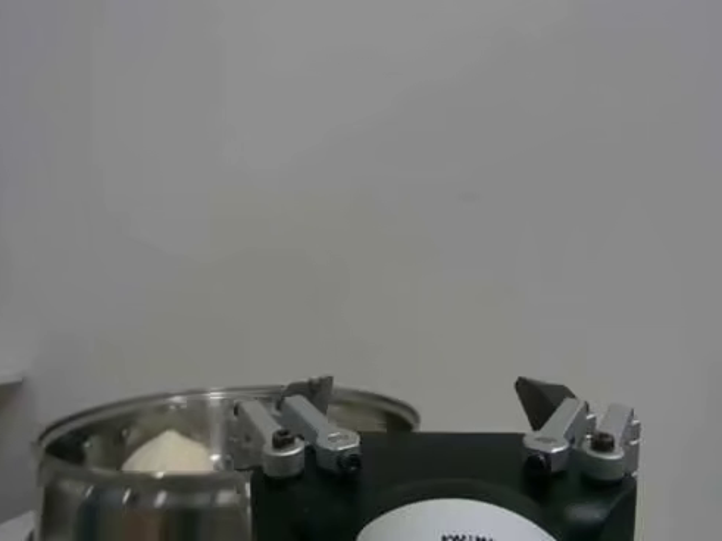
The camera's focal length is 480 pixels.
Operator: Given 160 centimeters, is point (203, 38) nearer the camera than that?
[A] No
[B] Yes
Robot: [B] Yes
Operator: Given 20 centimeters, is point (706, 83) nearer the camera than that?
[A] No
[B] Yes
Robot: [A] No
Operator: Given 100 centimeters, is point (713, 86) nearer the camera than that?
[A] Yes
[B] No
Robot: [A] Yes
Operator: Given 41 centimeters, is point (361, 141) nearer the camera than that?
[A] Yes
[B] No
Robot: [B] No
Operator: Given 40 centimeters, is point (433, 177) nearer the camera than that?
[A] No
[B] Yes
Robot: [A] No
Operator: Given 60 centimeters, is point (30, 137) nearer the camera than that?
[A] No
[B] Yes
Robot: [A] No
